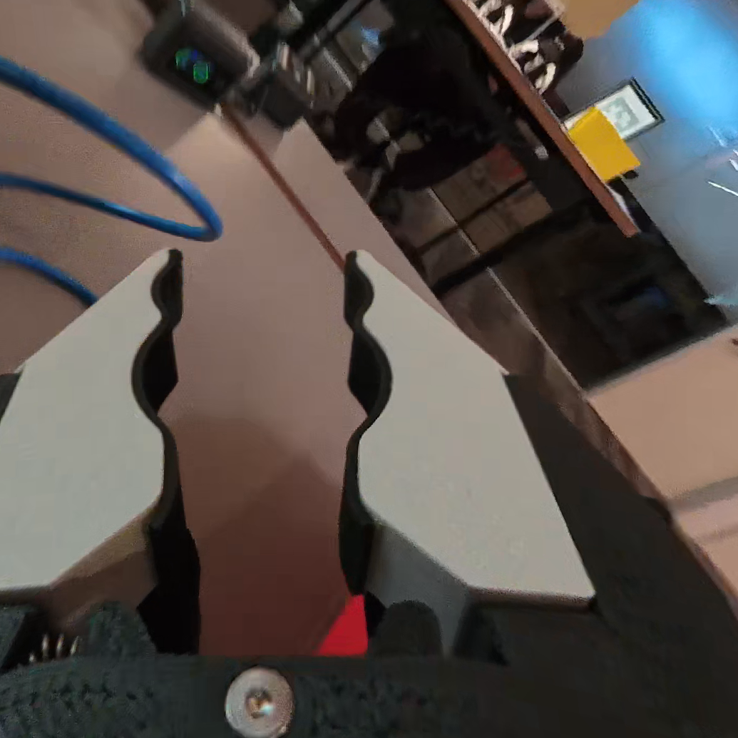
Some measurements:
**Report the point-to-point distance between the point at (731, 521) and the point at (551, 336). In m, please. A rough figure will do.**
1.6

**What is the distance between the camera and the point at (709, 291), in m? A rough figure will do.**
3.9

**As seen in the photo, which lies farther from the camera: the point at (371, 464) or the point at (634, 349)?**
point at (634, 349)

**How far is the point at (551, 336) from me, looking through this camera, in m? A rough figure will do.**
4.3

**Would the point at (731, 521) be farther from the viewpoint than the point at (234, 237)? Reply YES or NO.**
YES

